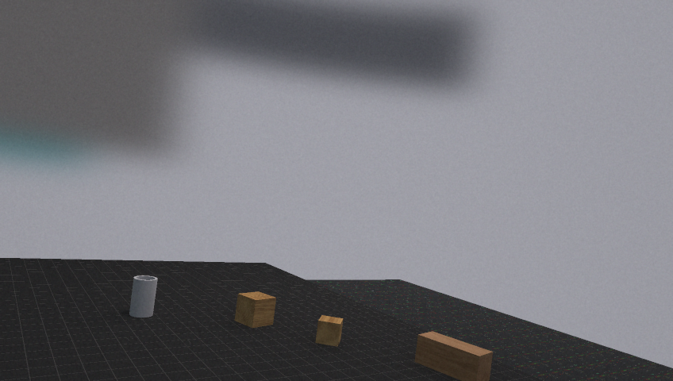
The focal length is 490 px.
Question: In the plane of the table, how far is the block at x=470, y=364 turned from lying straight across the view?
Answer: 44 degrees.

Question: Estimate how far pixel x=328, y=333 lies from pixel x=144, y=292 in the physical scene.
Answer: 11.7 inches.

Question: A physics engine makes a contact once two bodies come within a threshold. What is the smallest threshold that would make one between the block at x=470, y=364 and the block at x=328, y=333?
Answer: 4.6 inches.

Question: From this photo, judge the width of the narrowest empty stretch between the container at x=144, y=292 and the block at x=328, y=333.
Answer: 10.5 inches.

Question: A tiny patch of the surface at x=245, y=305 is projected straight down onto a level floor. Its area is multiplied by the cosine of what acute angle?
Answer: 90 degrees.

